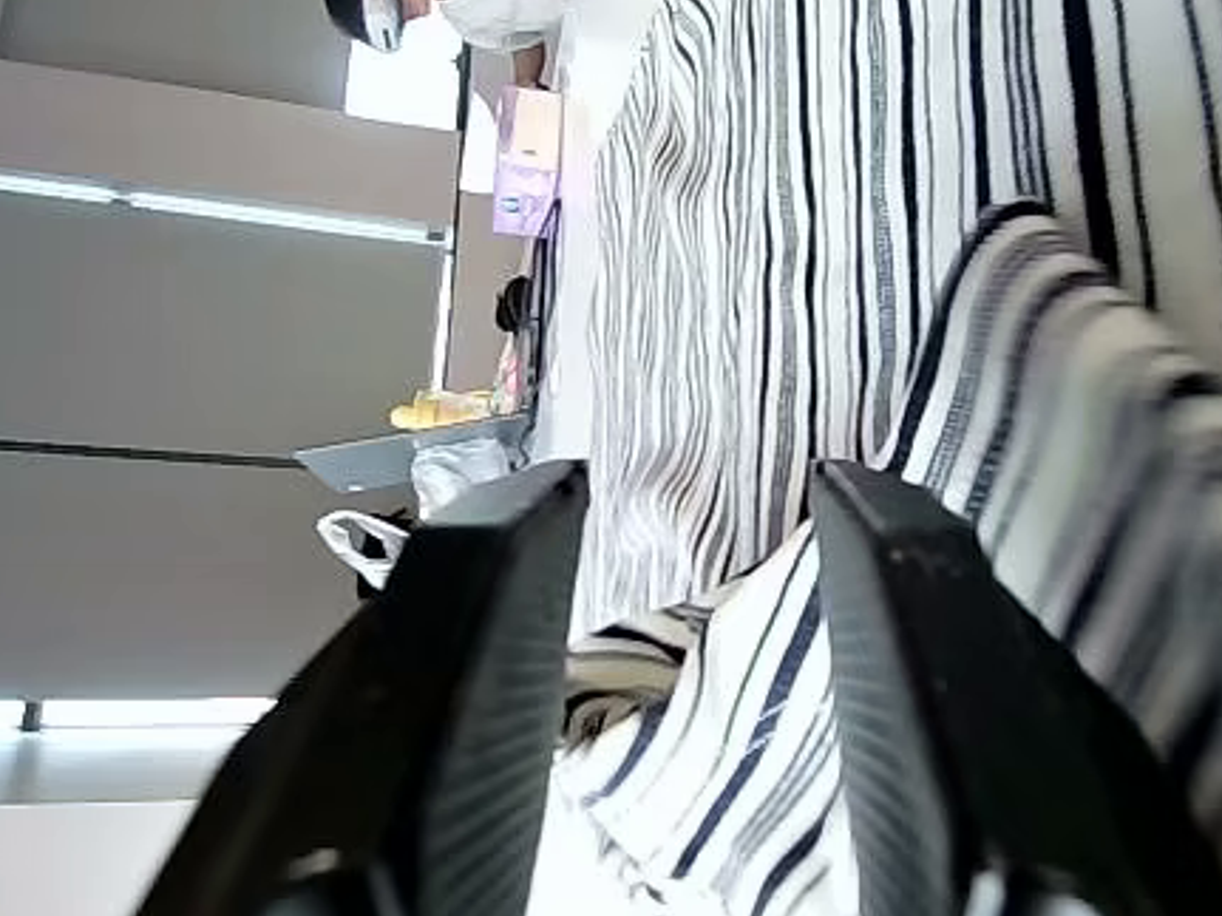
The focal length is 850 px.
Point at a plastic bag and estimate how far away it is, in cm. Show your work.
Position in the image: (446, 463)
Endpoints: (415, 489), (496, 443)
Span in the image = sqrt((496 - 415)^2 + (489 - 443)^2) = 93 px
Physical span: about 10.5 cm
Distance = focal length * physical span / span in the image = 850 * 10.5 / 93 = 96.0 cm
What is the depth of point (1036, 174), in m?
0.12
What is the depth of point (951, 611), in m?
0.07
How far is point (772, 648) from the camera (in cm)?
14.9
